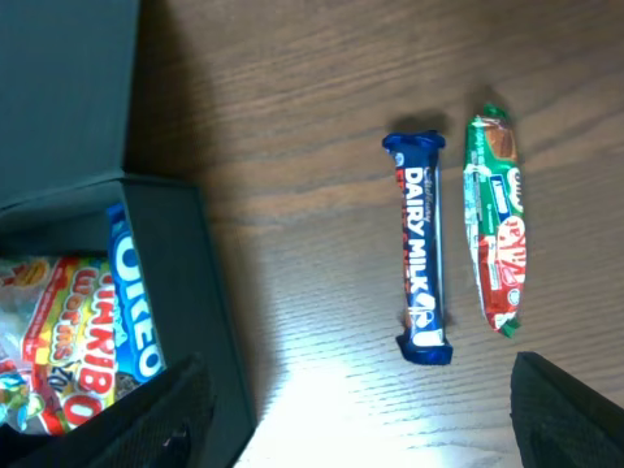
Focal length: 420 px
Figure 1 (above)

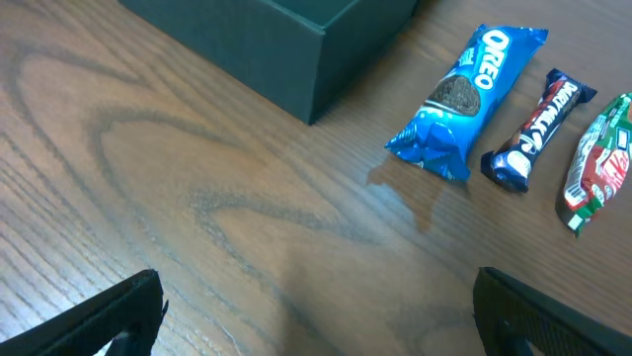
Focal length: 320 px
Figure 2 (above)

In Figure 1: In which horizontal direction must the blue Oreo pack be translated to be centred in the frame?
right
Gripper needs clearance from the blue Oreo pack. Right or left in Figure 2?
left
